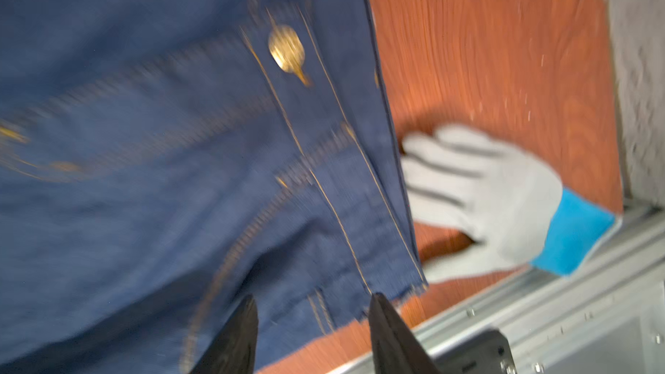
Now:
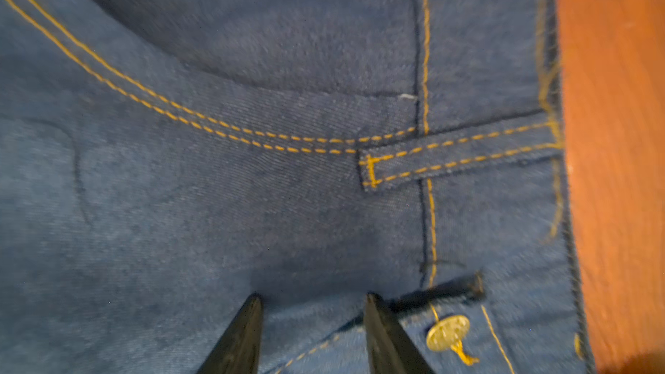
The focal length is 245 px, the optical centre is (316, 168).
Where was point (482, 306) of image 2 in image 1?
[311, 39]
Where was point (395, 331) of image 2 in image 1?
on the gripper
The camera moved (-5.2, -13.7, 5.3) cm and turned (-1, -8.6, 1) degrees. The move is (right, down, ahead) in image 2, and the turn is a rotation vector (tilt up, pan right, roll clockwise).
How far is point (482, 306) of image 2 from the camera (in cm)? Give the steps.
Match in image 1: (311, 39)
Lens distortion: small, but non-square pixels can throw off triangulation
Estimated depth ≈ 10.5 cm
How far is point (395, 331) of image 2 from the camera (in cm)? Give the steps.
Match in image 1: it moves with the camera, so can't triangulate
Estimated depth ≈ 7.4 cm
